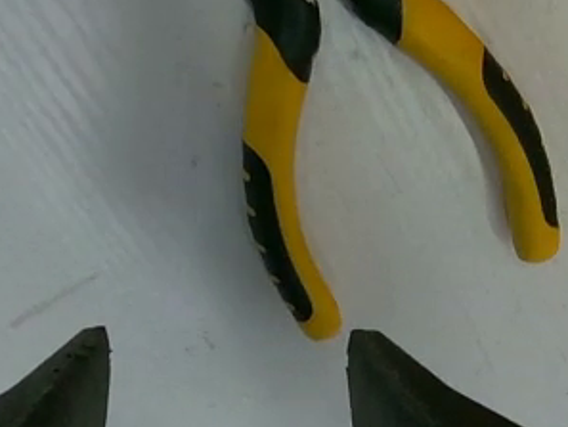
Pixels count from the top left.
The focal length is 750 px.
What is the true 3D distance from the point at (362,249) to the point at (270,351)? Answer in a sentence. The estimated distance from the point at (270,351) to the point at (362,249) is 4.0cm.
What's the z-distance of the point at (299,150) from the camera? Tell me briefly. The point at (299,150) appears at a camera distance of 19.3cm.
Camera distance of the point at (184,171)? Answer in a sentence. Seen from the camera, the point at (184,171) lies at a depth of 19.2cm.
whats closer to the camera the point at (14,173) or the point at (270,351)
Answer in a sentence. Weighing the point at (14,173) against the point at (270,351) for camera distance, the nearer is the point at (14,173).
